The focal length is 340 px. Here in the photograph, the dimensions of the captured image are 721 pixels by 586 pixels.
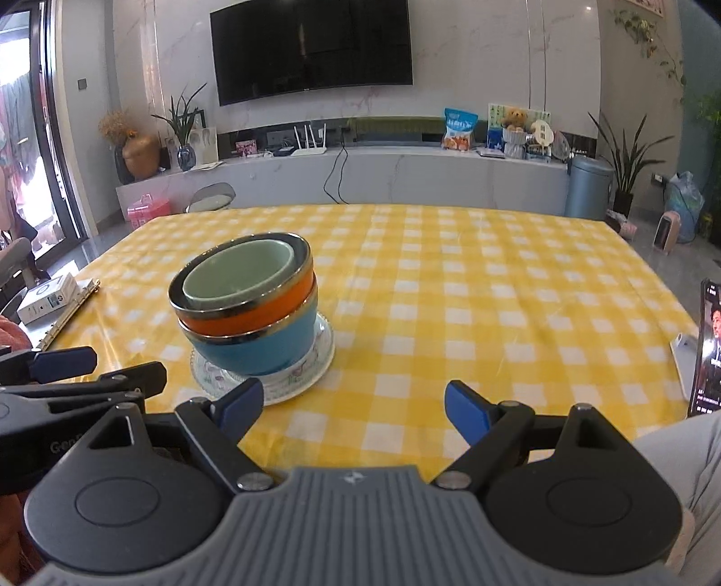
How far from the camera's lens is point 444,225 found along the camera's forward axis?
590 mm

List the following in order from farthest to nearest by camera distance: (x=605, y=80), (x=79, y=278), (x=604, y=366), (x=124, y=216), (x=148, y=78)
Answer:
(x=124, y=216)
(x=148, y=78)
(x=605, y=80)
(x=79, y=278)
(x=604, y=366)

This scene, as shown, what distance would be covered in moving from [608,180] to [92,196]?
345.2 centimetres

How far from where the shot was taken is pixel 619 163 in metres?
1.375

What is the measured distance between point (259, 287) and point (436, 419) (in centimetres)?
17.6

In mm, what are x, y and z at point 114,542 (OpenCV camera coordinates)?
(-39, 39, 33)

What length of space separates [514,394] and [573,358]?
9.4 cm

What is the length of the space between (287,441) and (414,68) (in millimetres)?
1984

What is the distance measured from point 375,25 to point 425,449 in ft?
6.446

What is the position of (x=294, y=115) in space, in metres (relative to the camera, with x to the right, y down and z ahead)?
(-0.388, -1.168, 1.852)

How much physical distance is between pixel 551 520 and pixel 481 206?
1.901 meters

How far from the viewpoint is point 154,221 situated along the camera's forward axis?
777 millimetres

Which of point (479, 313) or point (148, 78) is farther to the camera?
point (148, 78)

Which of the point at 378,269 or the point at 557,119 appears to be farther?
the point at 557,119

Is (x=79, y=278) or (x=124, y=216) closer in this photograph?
(x=79, y=278)

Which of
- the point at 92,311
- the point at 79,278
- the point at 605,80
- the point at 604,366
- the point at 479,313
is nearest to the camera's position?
the point at 604,366

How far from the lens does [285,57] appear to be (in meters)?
1.552

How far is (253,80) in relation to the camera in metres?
1.655

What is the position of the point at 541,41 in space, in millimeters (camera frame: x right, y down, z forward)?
(1066, -1499, 1275)

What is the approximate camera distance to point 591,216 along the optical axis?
55.18 inches

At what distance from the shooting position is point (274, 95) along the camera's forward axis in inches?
67.44

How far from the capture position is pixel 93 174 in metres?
1.930

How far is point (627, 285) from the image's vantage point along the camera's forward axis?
40.2 cm
